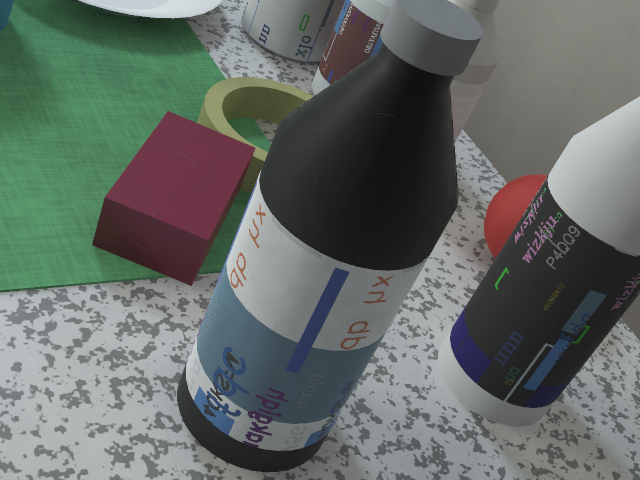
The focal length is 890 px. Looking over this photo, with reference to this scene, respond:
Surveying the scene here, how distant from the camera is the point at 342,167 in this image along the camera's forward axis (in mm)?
288

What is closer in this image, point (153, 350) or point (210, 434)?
point (210, 434)

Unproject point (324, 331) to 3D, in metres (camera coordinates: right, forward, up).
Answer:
(0.002, 0.320, -0.033)

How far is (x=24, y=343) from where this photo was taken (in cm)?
37.8

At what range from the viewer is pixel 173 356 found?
402 mm

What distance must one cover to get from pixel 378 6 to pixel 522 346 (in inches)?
10.52

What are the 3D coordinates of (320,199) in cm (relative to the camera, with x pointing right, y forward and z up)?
(0.0, 29.1, 1.3)

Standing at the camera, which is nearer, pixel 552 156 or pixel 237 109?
pixel 237 109

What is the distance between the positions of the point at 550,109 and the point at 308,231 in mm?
716

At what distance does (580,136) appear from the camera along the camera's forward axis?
1.273ft

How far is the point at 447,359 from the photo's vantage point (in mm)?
453

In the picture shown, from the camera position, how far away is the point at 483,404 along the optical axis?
1.442 feet

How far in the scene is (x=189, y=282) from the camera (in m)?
0.438

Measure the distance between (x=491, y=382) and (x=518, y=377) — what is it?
0.046ft

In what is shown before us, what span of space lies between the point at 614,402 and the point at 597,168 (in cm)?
17.4

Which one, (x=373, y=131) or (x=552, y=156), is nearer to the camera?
(x=373, y=131)

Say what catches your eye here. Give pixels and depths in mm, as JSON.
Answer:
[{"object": "bottle", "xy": [330, 245], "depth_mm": 297}]

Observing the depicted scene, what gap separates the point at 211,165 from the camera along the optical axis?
0.468 m
